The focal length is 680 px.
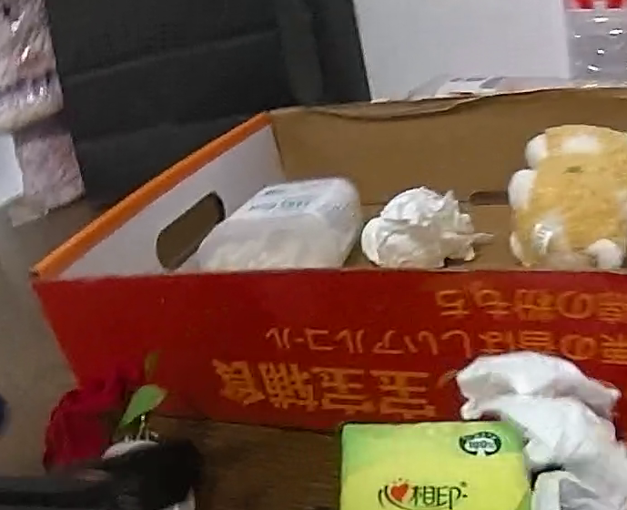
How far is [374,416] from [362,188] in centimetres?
23.7

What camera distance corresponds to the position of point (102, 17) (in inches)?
21.32

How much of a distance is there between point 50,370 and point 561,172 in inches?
11.10

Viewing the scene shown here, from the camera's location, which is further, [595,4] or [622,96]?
[595,4]

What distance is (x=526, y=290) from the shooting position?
0.181 meters

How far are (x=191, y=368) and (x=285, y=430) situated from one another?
4.3 centimetres

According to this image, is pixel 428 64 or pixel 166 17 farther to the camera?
pixel 428 64

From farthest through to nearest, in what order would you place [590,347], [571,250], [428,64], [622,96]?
[428,64]
[622,96]
[571,250]
[590,347]

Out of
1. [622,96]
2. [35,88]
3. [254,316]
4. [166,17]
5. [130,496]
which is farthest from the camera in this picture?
[35,88]

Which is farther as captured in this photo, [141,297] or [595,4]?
[595,4]

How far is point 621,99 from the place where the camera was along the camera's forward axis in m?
0.348

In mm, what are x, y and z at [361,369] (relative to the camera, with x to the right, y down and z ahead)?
(16, 38, 221)

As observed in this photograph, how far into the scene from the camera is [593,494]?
127 millimetres

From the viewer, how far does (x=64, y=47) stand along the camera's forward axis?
57.5cm

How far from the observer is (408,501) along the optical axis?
0.127m

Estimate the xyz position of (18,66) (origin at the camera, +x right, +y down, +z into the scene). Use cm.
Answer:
(-29.2, -19.1, 60.4)

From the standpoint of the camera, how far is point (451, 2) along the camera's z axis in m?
0.521

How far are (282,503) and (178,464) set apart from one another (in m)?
0.051

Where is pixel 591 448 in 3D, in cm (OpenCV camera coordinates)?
(5.8, 4.0, 13.0)

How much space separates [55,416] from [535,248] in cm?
20.5

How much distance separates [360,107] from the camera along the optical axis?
42.2 cm

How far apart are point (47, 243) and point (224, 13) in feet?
0.816

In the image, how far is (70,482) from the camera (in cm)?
14.1
